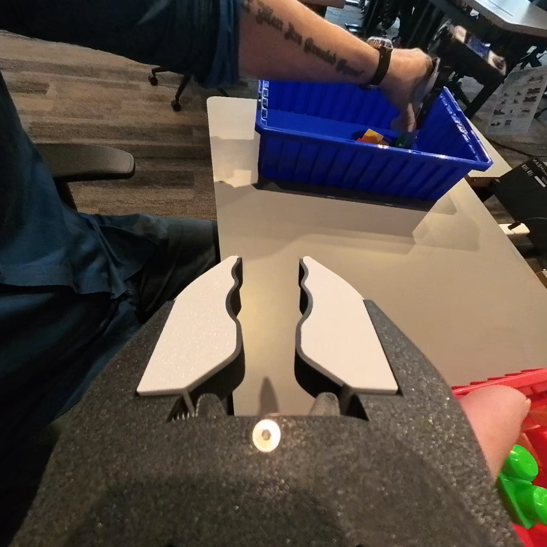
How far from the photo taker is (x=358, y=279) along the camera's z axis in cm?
37.2

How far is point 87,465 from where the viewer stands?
48 mm

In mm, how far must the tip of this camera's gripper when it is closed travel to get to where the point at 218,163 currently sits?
379

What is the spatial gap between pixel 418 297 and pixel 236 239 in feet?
1.02

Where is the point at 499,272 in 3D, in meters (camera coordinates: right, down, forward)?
(0.421, -0.002, 0.426)

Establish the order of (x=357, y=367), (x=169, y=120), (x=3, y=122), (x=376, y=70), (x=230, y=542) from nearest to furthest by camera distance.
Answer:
(x=230, y=542)
(x=357, y=367)
(x=3, y=122)
(x=376, y=70)
(x=169, y=120)

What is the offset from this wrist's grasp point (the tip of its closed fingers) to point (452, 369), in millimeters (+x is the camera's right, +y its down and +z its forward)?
(257, 145, 183)

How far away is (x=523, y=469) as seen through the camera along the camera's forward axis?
0.687 ft

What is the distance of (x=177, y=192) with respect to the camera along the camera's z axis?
4.683 feet

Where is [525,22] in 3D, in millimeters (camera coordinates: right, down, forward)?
(1598, -1589, 1455)

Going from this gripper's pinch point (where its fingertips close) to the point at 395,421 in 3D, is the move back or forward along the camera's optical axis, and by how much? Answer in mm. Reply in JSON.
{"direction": "back", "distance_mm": 88}

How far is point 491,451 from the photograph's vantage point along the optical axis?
75 mm

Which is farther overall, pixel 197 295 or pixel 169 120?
pixel 169 120

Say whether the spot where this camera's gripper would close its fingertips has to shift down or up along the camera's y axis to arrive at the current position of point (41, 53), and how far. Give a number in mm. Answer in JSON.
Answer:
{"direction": "up", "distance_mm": 1792}

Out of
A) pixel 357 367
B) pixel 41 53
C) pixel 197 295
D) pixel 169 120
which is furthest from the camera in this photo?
pixel 41 53

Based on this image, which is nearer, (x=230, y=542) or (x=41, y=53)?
(x=230, y=542)

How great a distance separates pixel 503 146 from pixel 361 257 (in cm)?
314.9

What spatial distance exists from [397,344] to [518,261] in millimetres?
575

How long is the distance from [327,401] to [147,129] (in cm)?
212.9

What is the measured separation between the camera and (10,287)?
0.858 ft

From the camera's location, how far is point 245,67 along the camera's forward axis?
0.35 metres

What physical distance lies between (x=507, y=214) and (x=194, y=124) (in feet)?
8.33

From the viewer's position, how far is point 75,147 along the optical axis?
0.45 metres

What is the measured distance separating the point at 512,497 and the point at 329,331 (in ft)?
1.01

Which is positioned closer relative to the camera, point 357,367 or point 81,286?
point 357,367

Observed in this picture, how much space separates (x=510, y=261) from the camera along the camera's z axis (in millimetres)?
444

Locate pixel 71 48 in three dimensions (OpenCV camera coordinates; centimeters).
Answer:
(-173.5, -192.5, 196.7)
